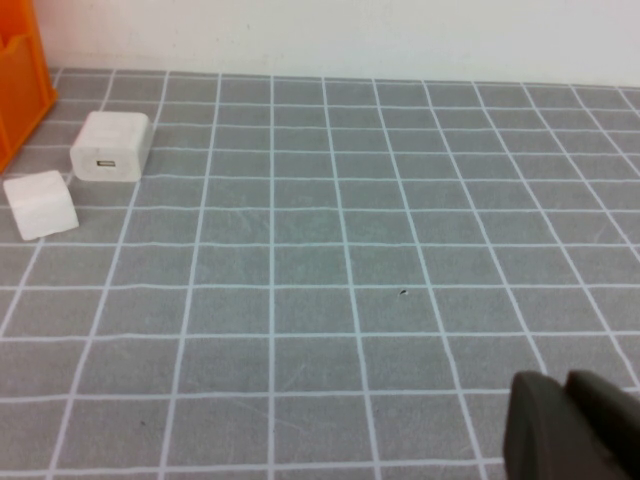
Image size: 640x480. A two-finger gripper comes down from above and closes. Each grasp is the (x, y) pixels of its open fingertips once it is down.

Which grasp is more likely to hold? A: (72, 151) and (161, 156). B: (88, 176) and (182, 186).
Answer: A

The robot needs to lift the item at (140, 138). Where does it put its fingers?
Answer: [[69, 180], [162, 133]]

